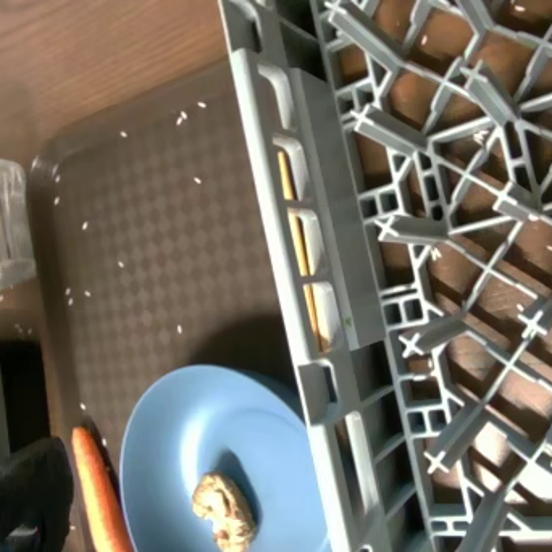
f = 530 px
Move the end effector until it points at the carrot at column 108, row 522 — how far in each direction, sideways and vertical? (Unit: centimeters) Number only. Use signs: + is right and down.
-20.3, 29.4

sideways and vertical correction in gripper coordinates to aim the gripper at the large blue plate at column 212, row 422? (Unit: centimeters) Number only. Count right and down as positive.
-10.3, 18.6

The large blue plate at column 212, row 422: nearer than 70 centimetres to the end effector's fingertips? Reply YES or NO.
YES.

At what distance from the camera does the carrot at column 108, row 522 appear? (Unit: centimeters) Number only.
44.2

